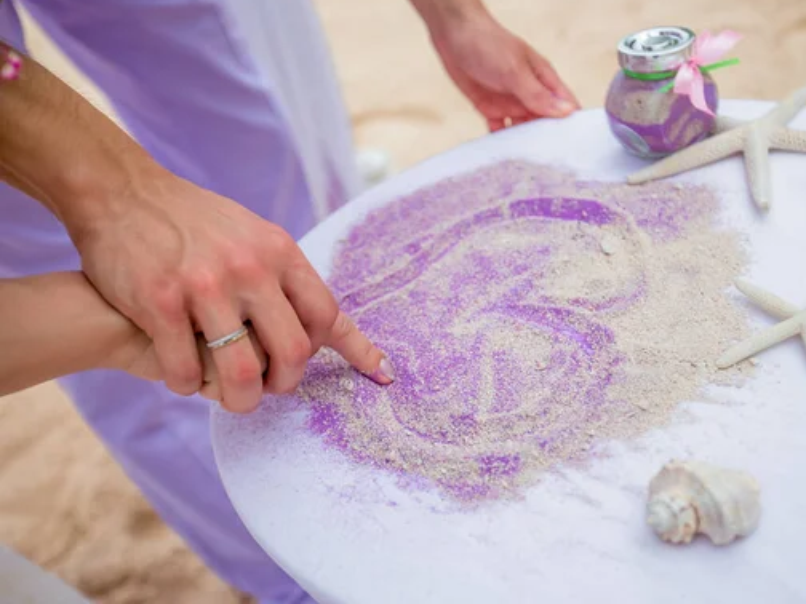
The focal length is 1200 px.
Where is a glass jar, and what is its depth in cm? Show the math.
Position in the image: (654, 106)
Endpoints: (653, 27), (659, 157)
Size in pixels = sqrt((659 - 653)^2 + (157 - 27)^2) = 130 px
Physical size: about 9.8 cm
Distance from the camera = focal length * physical size / size in pixels = 1200 * 9.8 / 130 = 90.5 cm
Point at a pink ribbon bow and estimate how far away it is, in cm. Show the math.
Position in the image: (701, 59)
Endpoints: (686, 95), (723, 31)
Size in pixels = sqrt((723 - 686)^2 + (95 - 31)^2) = 74 px
Physical size: about 5.5 cm
Distance from the camera = focal length * physical size / size in pixels = 1200 * 5.5 / 74 = 89.2 cm
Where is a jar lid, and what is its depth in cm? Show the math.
Position in the image: (656, 50)
Endpoints: (618, 58), (694, 39)
Size in pixels = sqrt((694 - 618)^2 + (58 - 39)^2) = 78 px
Physical size: about 5.8 cm
Distance from the camera = focal length * physical size / size in pixels = 1200 * 5.8 / 78 = 89.2 cm
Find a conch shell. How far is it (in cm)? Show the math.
Position in the image: (702, 502)
Endpoints: (648, 500), (758, 505)
Size in pixels = sqrt((758 - 648)^2 + (505 - 500)^2) = 110 px
Physical size: about 6.2 cm
Distance from the camera = focal length * physical size / size in pixels = 1200 * 6.2 / 110 = 67.6 cm
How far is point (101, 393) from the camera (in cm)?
102.1
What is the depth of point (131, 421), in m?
1.045
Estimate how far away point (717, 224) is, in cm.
87.1
